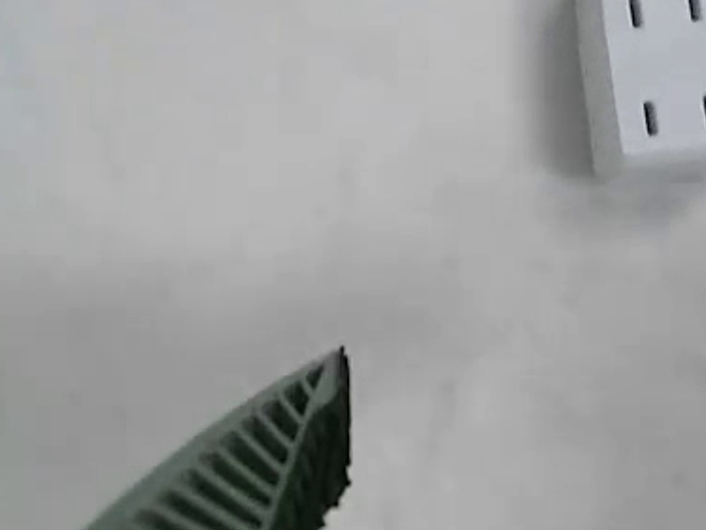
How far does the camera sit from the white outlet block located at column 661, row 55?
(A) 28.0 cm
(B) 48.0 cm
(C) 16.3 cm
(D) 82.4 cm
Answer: (C) 16.3 cm
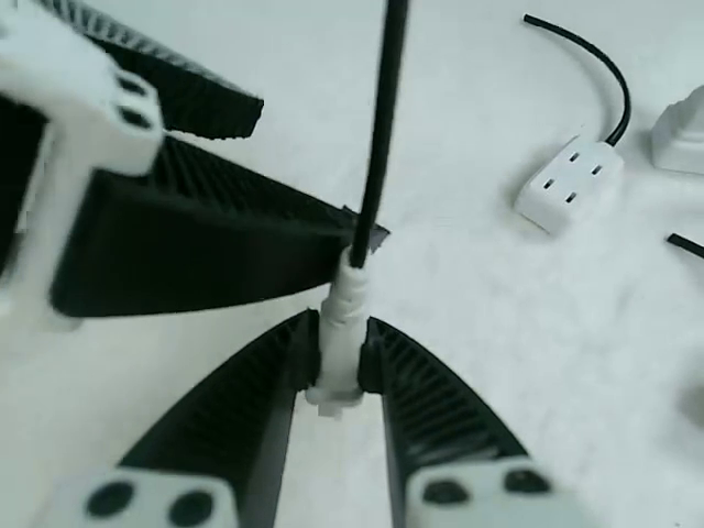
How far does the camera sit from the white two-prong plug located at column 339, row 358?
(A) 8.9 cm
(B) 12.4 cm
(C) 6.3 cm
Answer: (B) 12.4 cm
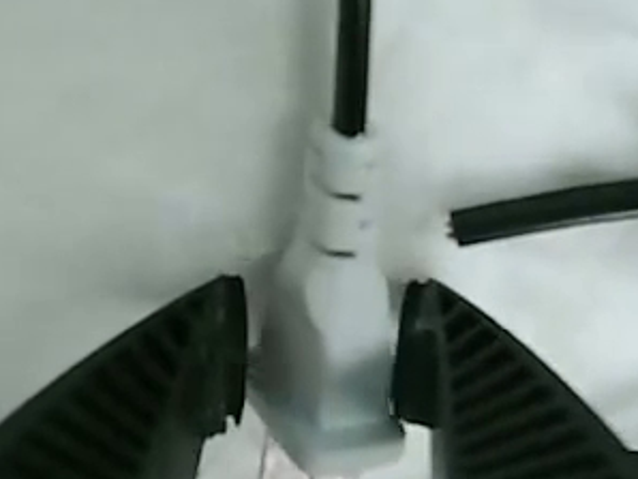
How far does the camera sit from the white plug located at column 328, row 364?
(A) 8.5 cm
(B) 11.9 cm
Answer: (B) 11.9 cm
